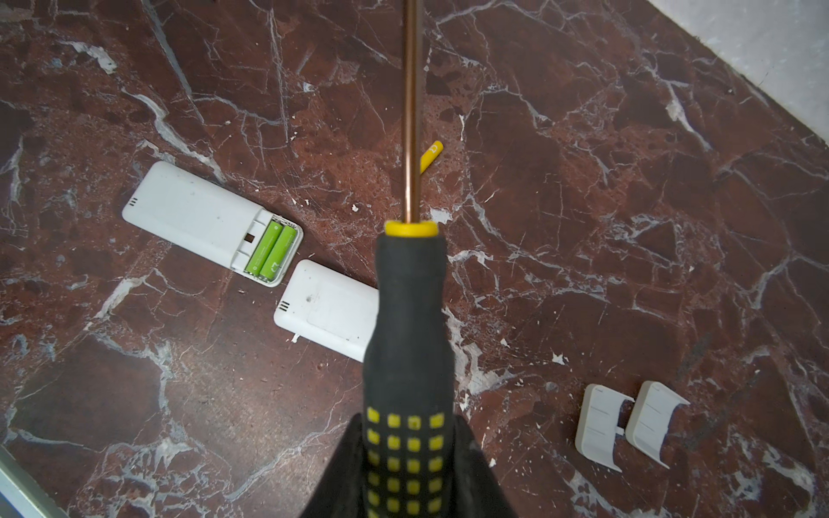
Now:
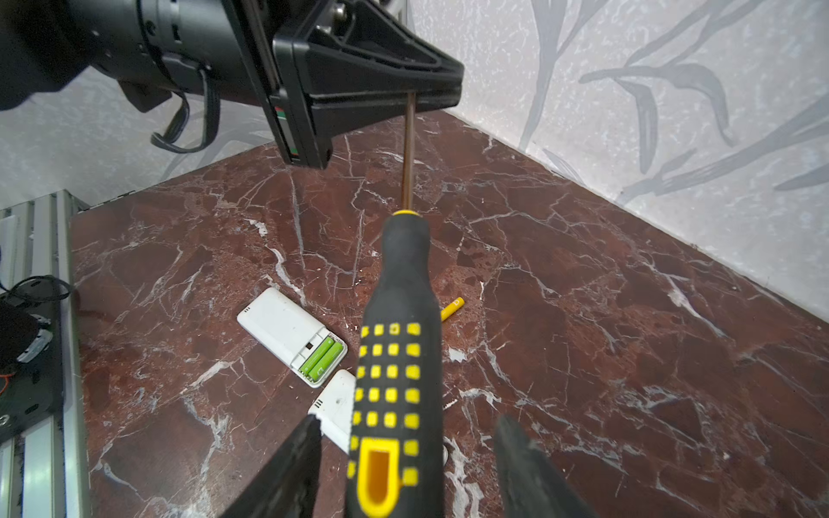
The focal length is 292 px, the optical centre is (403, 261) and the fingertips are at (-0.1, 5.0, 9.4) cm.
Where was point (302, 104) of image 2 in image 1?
out of view
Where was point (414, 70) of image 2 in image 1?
out of view
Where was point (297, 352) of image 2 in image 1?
[235, 248]
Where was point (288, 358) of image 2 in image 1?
[225, 258]
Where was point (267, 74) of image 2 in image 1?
out of view
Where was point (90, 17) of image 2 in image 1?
out of view
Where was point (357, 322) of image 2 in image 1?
[307, 195]
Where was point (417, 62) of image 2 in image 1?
out of view
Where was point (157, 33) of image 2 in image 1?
out of view
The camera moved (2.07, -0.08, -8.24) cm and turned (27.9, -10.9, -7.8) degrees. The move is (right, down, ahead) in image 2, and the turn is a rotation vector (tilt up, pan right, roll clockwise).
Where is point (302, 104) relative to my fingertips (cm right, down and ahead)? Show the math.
Match in image 1: out of view, so can't triangulate
Depth ≈ 14.5 cm
Right of the camera ≈ -5.0 cm
Down from the camera ≈ -7.3 cm
Offset = (right, down, depth) - fingertips = (-5.0, -7.3, 14.5) - (-0.1, 5.0, 9.4) = (-4.9, -12.3, 5.1) cm
Is that point where the fingertips would close? no
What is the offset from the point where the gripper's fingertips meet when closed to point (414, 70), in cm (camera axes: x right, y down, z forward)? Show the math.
Match in image 1: out of view, so can't triangulate
Depth ≈ 14.2 cm
Right of the camera ≈ 0.5 cm
Down from the camera ≈ -8.7 cm
Offset = (right, down, depth) - fingertips = (0.5, -8.7, 14.2) - (-0.1, 5.0, 9.4) = (0.6, -13.7, 4.8) cm
Is that point where the fingertips would close? no
